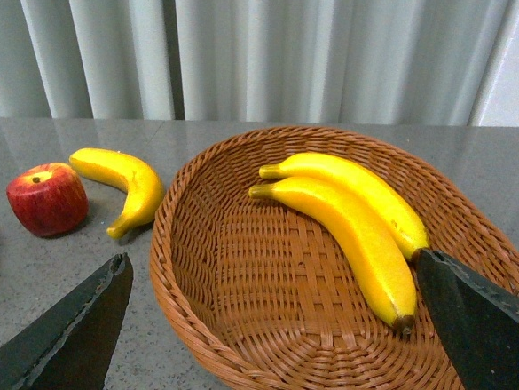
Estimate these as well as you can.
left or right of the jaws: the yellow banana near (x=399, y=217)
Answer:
Right
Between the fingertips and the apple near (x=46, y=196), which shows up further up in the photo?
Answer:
The apple near (x=46, y=196)
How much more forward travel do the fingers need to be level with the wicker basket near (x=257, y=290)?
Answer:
123mm
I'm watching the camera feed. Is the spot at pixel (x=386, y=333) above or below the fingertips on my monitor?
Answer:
Below
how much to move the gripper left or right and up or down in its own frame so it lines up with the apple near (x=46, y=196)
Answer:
Left by 186mm, down by 108mm
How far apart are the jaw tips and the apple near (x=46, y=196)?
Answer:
295mm
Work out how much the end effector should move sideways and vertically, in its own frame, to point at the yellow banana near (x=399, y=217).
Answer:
Right by 134mm, down by 111mm
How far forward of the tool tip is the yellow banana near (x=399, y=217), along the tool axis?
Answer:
174mm
